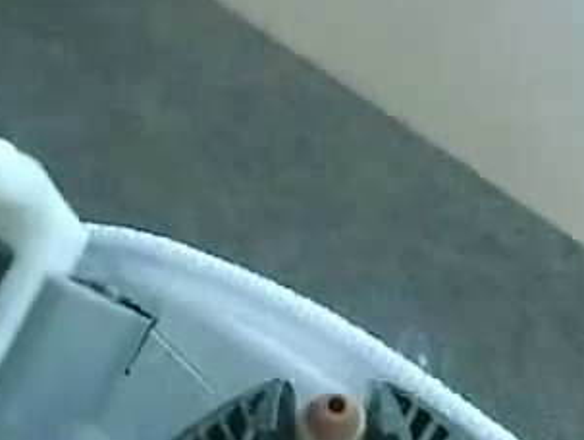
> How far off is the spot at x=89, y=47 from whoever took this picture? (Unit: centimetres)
58.8 cm.
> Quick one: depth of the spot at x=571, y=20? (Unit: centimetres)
44.1 cm.
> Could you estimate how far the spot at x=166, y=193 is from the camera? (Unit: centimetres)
47.7 cm.
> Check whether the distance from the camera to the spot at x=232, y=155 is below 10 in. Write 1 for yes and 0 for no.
0
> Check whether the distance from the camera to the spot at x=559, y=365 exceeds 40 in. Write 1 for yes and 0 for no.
0
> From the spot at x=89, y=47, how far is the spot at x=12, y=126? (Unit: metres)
0.107 m.
